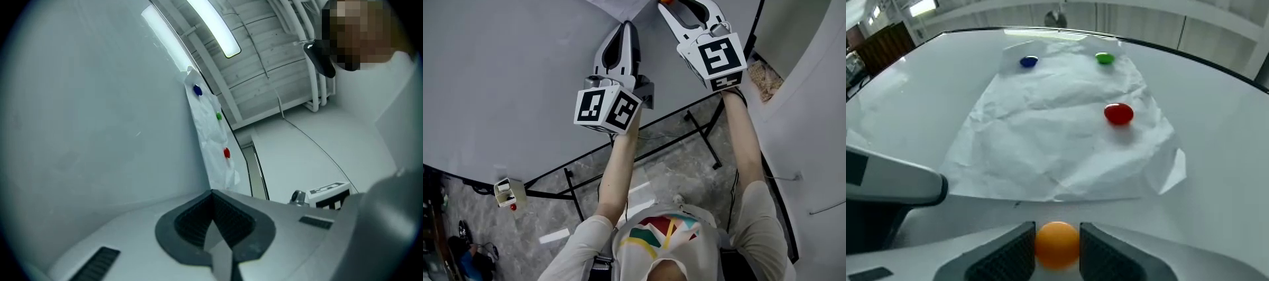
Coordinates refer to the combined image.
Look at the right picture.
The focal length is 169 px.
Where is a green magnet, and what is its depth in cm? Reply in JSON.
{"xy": [1104, 57], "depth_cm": 24.7}
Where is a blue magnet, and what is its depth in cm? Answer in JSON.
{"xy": [1029, 62], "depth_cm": 25.8}
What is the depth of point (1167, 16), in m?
1.03
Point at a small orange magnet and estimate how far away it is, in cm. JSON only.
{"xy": [1056, 247], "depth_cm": 9.6}
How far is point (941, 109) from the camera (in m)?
0.22
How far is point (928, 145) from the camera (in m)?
0.17
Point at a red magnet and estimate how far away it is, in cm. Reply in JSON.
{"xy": [1117, 114], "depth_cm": 16.5}
